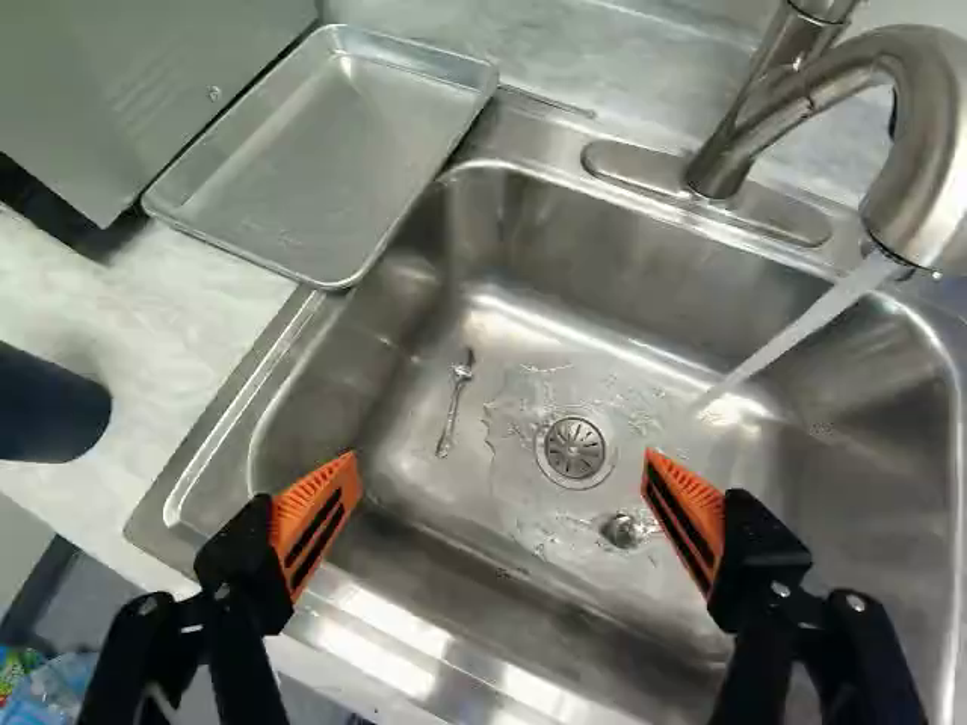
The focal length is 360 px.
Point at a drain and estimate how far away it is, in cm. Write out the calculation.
Pixel: (571, 452)
Endpoints: (556, 420), (589, 486)
Apparent span = √((589 - 556)² + (486 - 420)²) = 74 px
True span ≈ 9.9 cm
Depth = focal length × true span / apparent span = 360 × 9.9 / 74 = 48.2 cm
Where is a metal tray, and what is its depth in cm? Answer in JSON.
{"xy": [304, 180], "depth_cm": 36.8}
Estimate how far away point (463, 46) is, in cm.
41.2
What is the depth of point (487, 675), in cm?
23.3
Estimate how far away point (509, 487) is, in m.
0.48
